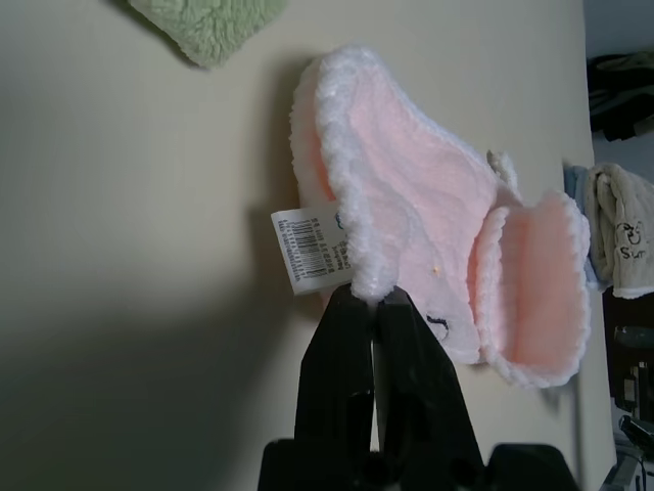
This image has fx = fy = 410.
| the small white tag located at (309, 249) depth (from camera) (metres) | 0.12 |
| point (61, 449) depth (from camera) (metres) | 0.09 |
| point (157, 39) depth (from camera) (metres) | 0.11 |
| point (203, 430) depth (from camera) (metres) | 0.12 |
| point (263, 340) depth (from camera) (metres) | 0.14 |
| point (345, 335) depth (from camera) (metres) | 0.09 |
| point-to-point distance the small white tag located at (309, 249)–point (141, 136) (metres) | 0.06 |
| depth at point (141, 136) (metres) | 0.11 |
